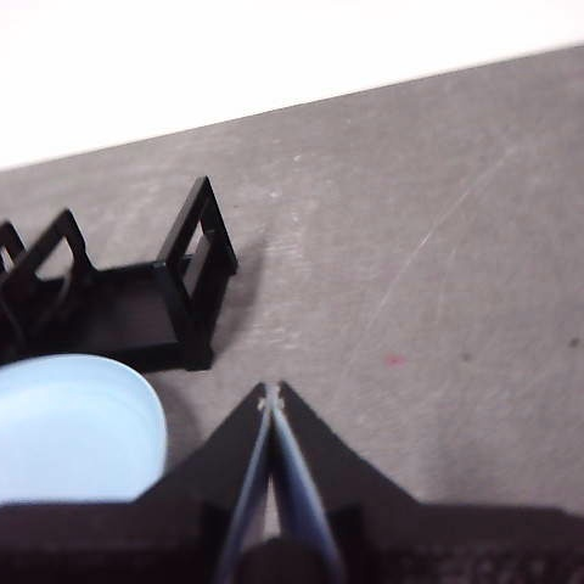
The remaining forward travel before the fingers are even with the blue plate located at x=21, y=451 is 15 centimetres.
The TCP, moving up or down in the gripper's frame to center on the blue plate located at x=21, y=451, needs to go 13 centimetres down.
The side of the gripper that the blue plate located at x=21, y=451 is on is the left.
